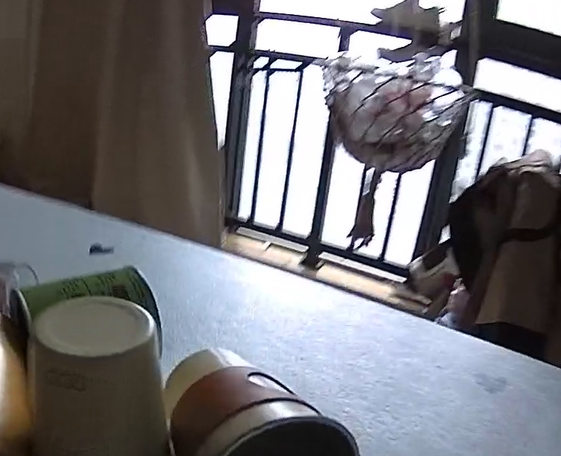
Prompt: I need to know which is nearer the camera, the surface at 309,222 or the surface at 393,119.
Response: the surface at 393,119

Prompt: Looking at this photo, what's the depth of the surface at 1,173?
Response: 229 centimetres

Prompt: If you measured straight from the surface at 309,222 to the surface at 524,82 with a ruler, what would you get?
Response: 98 centimetres

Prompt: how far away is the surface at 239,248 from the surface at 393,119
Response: 115 centimetres

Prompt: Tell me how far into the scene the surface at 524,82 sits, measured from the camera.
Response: 169 centimetres

